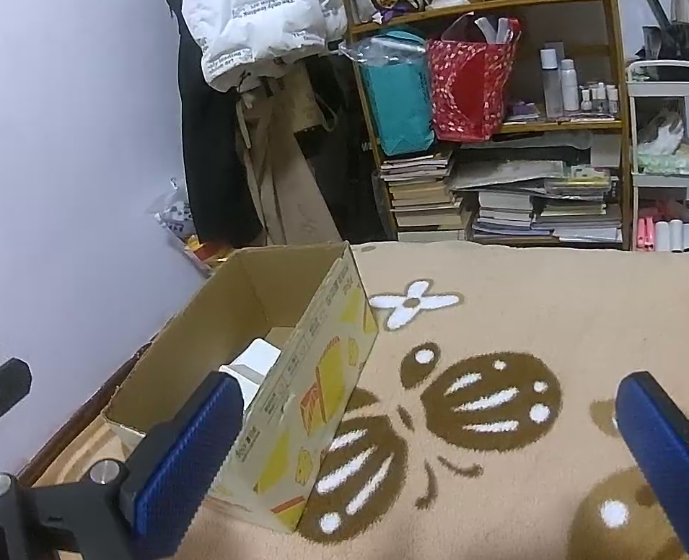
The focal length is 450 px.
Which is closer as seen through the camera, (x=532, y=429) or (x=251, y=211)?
(x=532, y=429)

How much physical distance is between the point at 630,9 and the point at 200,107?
122.6 centimetres

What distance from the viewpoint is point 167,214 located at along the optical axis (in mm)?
1216

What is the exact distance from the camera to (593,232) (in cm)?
105.3

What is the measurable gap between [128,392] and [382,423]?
0.718 ft

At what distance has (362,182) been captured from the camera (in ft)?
4.33

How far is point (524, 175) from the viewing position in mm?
1076

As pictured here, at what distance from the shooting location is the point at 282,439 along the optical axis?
0.987 ft

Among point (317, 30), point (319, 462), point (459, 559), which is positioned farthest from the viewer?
point (317, 30)

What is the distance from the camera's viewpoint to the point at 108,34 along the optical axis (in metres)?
1.04

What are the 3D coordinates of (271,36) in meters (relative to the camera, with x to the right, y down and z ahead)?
(-0.171, -0.494, 0.818)

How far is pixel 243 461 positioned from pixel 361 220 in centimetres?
115.0

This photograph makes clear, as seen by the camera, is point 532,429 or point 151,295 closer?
point 532,429

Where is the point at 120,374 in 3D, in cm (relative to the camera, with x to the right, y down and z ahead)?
(-69.7, 29.2, 122.3)

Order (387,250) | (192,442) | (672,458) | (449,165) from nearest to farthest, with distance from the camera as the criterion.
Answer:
(672,458) < (192,442) < (387,250) < (449,165)

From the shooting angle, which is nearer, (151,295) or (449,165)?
(449,165)

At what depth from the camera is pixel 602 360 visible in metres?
0.34

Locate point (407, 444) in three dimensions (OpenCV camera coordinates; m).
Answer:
(0.047, 0.134, 0.343)

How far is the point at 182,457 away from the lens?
0.09 metres

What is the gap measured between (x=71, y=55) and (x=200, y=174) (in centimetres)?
54.9

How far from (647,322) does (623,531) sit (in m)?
0.23

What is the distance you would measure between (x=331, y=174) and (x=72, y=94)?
0.82 meters

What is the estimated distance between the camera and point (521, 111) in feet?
3.45
